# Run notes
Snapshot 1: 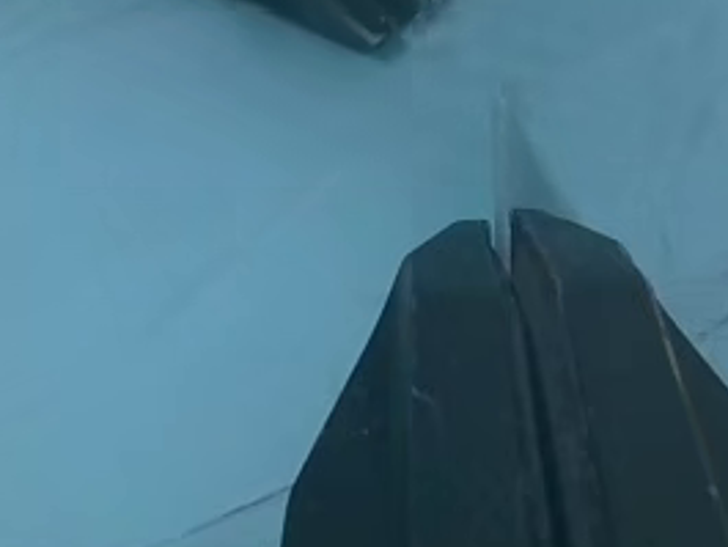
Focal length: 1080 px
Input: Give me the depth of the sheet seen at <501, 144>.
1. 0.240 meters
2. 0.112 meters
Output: 2
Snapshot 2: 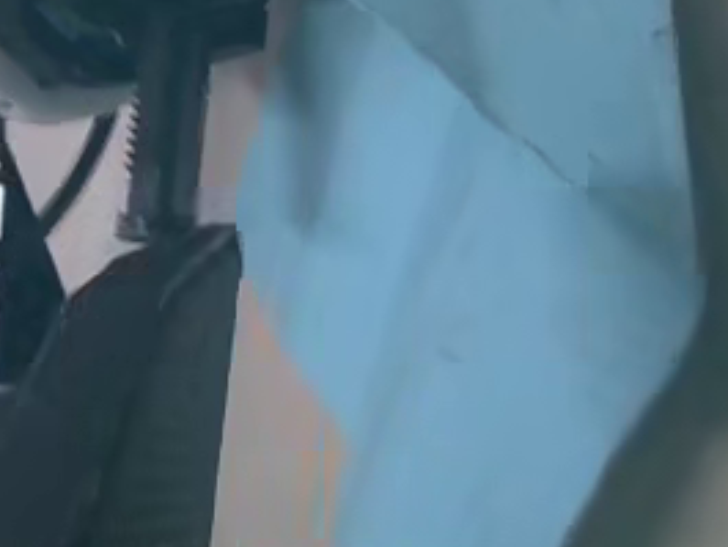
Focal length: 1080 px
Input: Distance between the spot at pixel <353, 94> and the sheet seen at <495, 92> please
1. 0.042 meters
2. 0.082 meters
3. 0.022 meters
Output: 2
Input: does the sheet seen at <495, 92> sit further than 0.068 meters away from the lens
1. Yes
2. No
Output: 1
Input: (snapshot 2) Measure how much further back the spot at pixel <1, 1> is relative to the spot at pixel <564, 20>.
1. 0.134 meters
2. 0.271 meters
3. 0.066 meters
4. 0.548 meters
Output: 3
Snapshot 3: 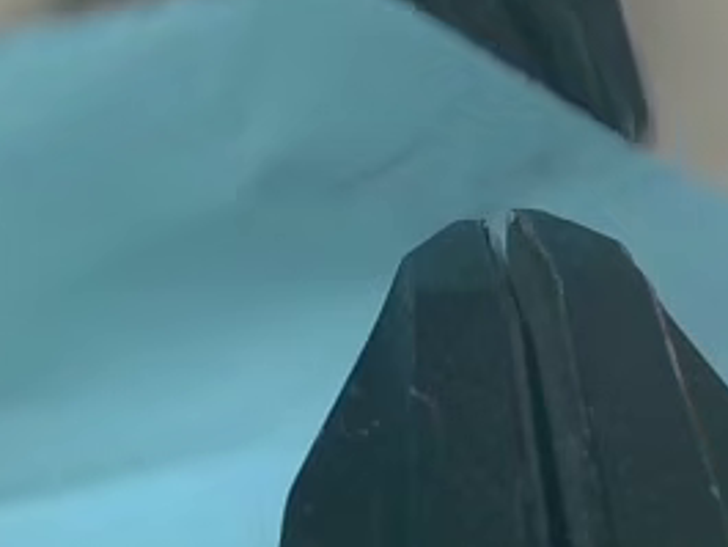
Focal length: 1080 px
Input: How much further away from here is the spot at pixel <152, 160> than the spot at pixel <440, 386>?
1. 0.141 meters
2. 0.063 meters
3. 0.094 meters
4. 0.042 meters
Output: 4
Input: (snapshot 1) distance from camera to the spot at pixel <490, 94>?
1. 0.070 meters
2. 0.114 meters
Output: 2
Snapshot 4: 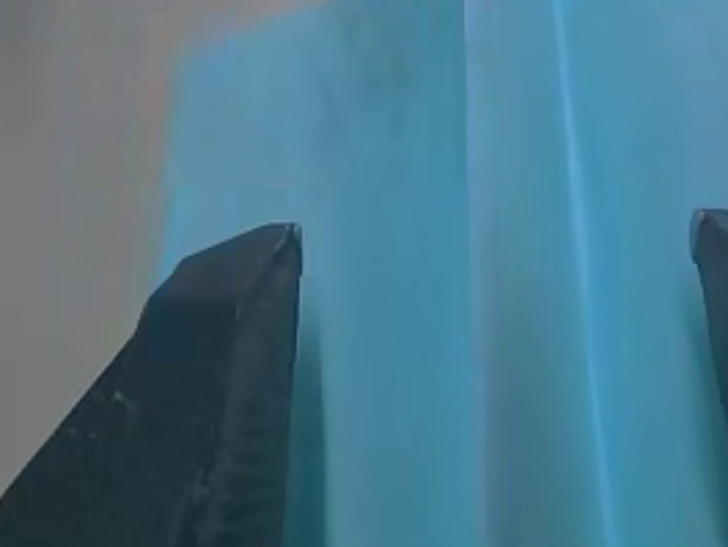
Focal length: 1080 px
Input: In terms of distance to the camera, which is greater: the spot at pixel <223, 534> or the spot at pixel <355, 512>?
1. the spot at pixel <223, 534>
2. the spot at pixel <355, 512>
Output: 2
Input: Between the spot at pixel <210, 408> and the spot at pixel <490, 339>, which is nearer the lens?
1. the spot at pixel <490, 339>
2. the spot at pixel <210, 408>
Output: 2
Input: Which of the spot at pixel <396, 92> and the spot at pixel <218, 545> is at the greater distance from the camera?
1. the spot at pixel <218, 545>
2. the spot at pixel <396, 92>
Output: 2
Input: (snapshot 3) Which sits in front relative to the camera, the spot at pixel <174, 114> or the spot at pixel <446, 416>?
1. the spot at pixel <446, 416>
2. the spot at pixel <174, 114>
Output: 1
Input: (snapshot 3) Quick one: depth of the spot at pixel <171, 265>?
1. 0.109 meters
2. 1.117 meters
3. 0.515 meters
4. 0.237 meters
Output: 1
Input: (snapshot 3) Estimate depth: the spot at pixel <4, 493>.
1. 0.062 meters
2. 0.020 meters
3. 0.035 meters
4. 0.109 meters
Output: 4
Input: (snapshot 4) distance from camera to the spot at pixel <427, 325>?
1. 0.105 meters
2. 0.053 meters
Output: 1
